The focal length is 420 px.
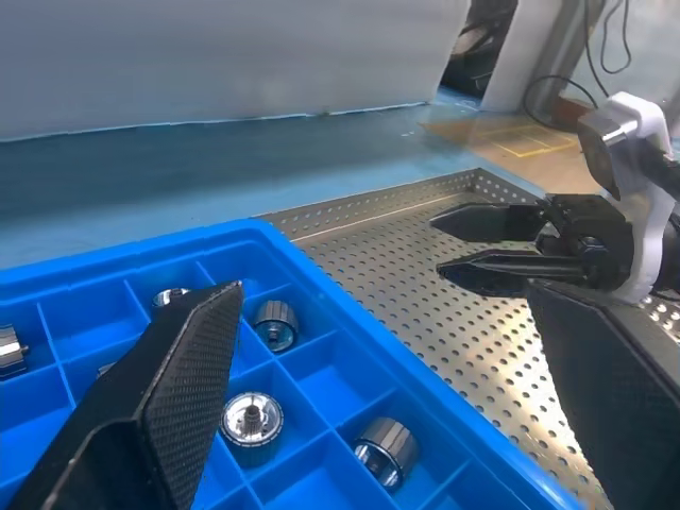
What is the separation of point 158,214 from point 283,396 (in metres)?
0.271

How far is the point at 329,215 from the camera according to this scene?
18.16 inches

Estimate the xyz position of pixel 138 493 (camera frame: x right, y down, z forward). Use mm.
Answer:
(-30, 35, 61)

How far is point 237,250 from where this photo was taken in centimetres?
33.6

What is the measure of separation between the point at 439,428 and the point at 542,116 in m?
1.155

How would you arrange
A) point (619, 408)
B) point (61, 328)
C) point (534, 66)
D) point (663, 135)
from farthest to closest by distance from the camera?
point (534, 66) > point (61, 328) > point (663, 135) > point (619, 408)

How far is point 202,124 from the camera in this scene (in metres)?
0.652

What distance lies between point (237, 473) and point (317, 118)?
69.6 centimetres

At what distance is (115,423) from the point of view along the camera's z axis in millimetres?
56

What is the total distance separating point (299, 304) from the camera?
31.2 cm

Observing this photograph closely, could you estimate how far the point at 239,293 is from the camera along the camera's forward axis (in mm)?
100

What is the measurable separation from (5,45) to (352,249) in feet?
1.387

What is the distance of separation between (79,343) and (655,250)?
35.0 cm

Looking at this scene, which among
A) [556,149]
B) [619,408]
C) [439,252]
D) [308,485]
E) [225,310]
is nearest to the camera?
[619,408]

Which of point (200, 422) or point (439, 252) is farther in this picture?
point (439, 252)

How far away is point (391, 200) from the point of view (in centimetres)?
51.9

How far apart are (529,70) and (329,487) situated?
3.827 ft

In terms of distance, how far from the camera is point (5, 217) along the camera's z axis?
38.5 centimetres

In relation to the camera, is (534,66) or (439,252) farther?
(534,66)

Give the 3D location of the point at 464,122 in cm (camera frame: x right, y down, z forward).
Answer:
(28.7, -31.8, 95.8)

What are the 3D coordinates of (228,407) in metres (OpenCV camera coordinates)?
(-0.063, 0.084, 0.234)

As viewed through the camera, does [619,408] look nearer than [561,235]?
Yes

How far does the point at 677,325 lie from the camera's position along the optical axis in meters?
0.430
